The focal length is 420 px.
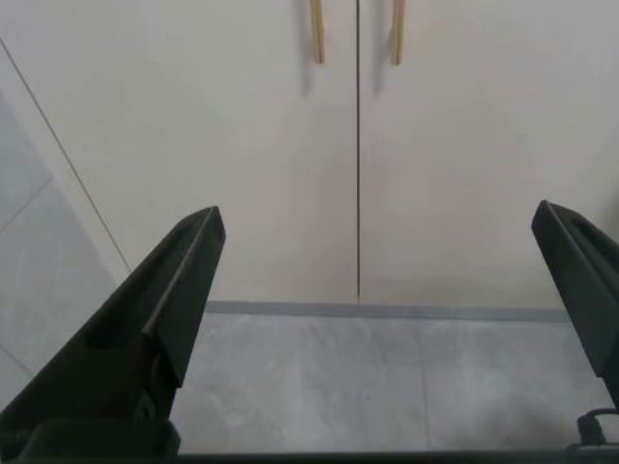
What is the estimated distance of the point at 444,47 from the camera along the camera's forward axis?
1.414 feet

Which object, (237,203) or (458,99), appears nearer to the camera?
(458,99)

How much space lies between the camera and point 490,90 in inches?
17.95

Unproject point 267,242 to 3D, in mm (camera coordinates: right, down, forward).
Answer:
(-66, 18, 662)

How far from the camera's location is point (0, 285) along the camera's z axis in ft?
1.788

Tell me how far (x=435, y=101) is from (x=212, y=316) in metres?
0.627

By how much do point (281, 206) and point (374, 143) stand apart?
0.167 meters

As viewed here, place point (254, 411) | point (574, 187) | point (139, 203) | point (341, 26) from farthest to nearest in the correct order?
point (254, 411) → point (139, 203) → point (574, 187) → point (341, 26)

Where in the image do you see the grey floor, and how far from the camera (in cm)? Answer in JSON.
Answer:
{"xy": [324, 374], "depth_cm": 76.6}

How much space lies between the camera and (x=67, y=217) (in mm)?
650

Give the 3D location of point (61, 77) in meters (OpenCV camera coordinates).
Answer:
(-0.290, -0.180, 0.514)

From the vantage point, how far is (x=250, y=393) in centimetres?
75.4

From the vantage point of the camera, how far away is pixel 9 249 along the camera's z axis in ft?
1.829

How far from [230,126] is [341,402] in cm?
49.7

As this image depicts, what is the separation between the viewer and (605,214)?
551 mm

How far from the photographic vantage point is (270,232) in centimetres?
64.6

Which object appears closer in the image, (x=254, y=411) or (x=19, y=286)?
(x=19, y=286)

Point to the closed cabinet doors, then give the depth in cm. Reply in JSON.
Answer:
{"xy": [261, 154], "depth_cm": 55.2}

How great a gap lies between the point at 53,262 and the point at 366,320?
541mm
